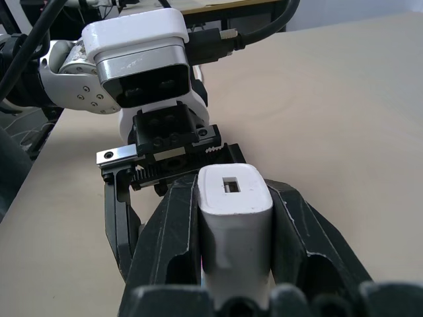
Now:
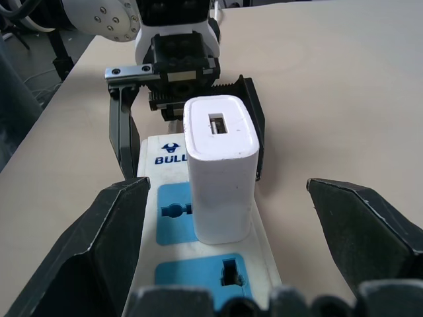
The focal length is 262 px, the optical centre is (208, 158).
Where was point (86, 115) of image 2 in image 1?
[71, 187]
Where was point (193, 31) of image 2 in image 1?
[178, 102]
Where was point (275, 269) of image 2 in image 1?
out of view
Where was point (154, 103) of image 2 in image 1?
[144, 179]
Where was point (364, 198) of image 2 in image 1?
on the gripper
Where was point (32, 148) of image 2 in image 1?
[16, 236]
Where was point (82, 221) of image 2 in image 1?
on the gripper
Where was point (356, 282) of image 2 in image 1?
on the gripper
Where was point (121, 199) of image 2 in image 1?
on the gripper
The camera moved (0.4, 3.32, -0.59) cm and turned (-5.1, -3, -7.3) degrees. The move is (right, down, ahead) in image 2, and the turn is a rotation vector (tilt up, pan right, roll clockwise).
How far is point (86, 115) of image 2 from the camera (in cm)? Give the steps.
In image 1: (71, 187)
Lens distortion: small
With the camera's turn undone = (71, 187) rotated by (5.1, 3, 7.3) degrees = (87, 147)
Parallax in y = 147 - 115 = 32 px
Pixels from centre = 147 - 158 = -11 px
Depth = (focal length * move down - pixels from centre * move ahead) / parallax = (262 * 3.32 - (-11) * (-0.59)) / 32 = (869.84 - 6.49) / 32 = 863.35 / 32 = 27.0 cm
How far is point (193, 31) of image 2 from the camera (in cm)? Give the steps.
In image 1: (178, 102)
Lens distortion: small
With the camera's turn undone = (178, 102) rotated by (5.1, 3, 7.3) degrees = (200, 75)
Parallax in y = 75 - 31 = 44 px
Pixels from centre = 75 - 158 = -83 px
Depth = (focal length * move down - pixels from centre * move ahead) / parallax = (262 * 3.32 - (-83) * (-0.59)) / 44 = (869.84 - 48.97) / 44 = 820.87 / 44 = 18.7 cm
